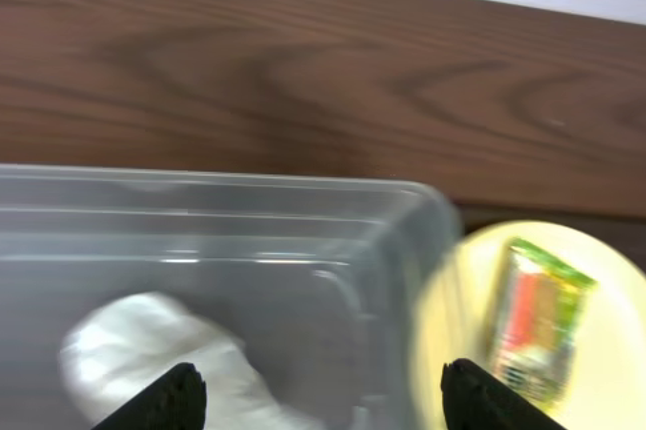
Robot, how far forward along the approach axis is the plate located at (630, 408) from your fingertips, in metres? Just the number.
0.122
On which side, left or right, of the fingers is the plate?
right
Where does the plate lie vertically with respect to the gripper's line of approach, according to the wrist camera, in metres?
down: 0.146
